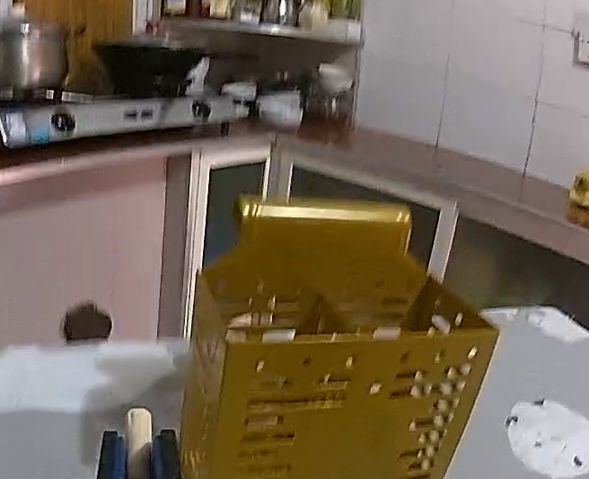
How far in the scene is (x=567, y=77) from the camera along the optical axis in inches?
62.82

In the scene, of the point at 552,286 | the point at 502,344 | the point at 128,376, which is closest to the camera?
the point at 128,376

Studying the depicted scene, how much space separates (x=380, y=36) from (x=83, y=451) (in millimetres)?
1904

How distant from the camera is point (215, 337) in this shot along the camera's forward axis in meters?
0.249

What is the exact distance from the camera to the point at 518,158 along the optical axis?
1.755 metres

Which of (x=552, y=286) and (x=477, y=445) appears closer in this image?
(x=477, y=445)

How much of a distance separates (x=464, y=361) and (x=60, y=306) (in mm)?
1094

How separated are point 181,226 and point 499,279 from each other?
820mm

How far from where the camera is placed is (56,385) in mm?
354

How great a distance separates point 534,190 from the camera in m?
1.457

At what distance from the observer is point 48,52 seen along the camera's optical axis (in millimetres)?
1101

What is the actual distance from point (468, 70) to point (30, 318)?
1559mm

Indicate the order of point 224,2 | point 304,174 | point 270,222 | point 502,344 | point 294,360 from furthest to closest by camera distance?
point 224,2 > point 304,174 > point 502,344 > point 270,222 > point 294,360

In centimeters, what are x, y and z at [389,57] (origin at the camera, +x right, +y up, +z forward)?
(37.0, 65.5, 193.1)

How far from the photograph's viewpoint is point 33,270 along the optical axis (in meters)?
1.074

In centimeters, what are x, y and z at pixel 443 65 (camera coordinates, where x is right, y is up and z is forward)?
(54.5, 60.2, 182.8)

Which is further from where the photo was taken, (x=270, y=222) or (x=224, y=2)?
(x=224, y=2)

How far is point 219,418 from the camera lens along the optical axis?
238 mm

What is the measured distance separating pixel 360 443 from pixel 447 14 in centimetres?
181.3

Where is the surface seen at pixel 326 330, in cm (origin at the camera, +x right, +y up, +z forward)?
(1.9, -5.2, 32.2)

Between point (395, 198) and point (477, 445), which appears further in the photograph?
point (395, 198)

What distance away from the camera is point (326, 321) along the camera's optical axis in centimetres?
32.2

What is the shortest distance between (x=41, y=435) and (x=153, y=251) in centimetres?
110.9
